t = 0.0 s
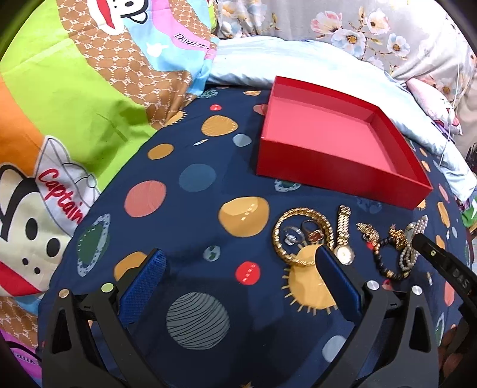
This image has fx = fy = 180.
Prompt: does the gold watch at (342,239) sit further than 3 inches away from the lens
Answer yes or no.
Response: Yes.

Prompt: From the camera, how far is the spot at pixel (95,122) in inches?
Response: 6.5 inches.

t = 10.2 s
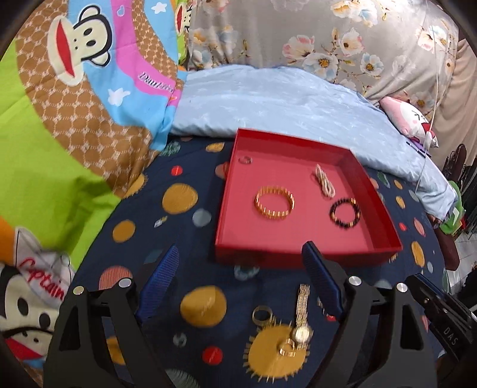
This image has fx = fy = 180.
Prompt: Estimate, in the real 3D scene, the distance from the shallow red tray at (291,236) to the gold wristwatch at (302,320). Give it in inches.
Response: 4.3 inches.

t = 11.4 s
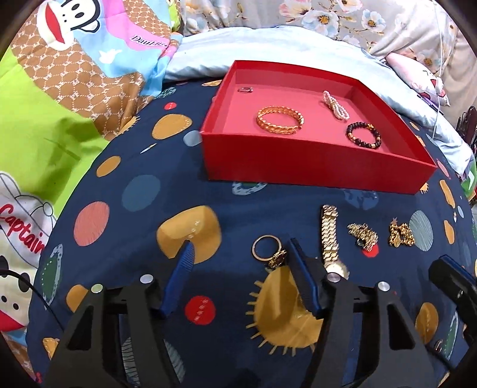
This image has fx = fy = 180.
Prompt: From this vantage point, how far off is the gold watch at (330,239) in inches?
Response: 4.9 inches.

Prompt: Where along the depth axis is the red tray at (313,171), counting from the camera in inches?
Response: 5.4 inches.

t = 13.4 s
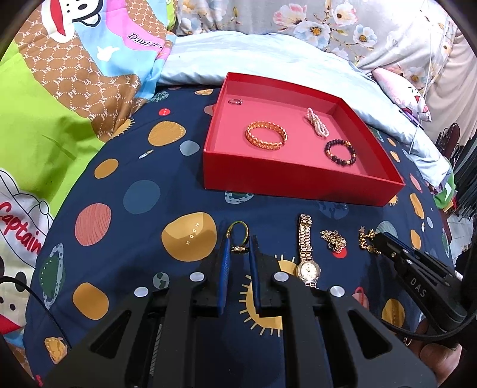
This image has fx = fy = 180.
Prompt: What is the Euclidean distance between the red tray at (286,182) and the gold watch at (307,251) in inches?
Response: 2.7 inches.

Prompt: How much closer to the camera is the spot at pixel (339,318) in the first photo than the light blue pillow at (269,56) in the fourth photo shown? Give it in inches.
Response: 14.5 inches.

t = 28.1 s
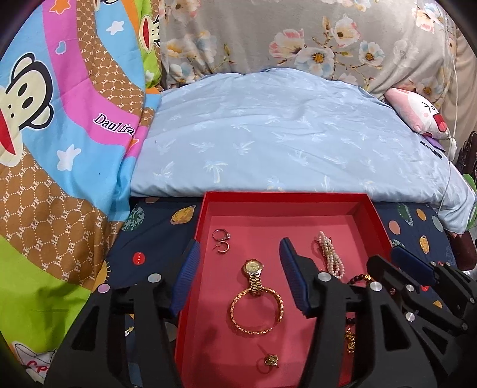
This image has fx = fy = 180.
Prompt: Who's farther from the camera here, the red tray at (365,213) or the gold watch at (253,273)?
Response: The red tray.

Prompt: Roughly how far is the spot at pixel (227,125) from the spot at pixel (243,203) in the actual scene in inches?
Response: 9.3 inches.

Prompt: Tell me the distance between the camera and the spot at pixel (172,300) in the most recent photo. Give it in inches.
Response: 2.5 inches.

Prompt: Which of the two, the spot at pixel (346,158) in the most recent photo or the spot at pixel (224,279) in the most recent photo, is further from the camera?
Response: The spot at pixel (346,158) in the most recent photo.

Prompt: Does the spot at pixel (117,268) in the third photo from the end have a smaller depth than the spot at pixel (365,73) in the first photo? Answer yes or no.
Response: Yes.

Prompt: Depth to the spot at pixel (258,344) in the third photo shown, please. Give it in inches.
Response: 3.4 inches.

